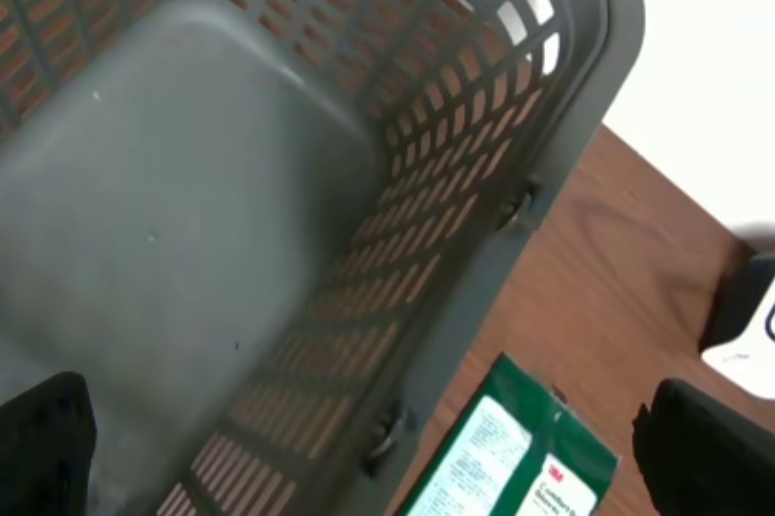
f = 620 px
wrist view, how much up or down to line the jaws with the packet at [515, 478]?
34.1cm down in the tool frame.
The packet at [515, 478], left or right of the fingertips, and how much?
11.1cm right or so.
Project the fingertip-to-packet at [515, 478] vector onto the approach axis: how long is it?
Still 26.4cm.
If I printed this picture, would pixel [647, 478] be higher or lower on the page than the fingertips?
Pixel [647, 478] is lower in the picture.
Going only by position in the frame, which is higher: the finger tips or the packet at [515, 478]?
In the frame, the finger tips appear higher than the packet at [515, 478].
